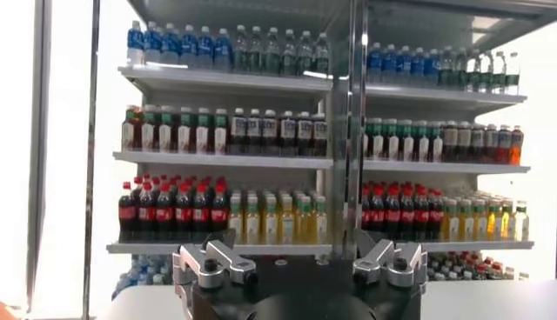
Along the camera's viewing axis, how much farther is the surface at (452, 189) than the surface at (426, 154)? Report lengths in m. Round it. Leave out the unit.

0.3

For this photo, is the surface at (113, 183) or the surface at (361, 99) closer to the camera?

surface at (361, 99)

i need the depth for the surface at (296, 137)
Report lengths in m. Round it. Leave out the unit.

1.3

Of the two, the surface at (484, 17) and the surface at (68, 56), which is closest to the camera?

surface at (484, 17)

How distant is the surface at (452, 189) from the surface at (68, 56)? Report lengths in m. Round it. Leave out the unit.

2.4

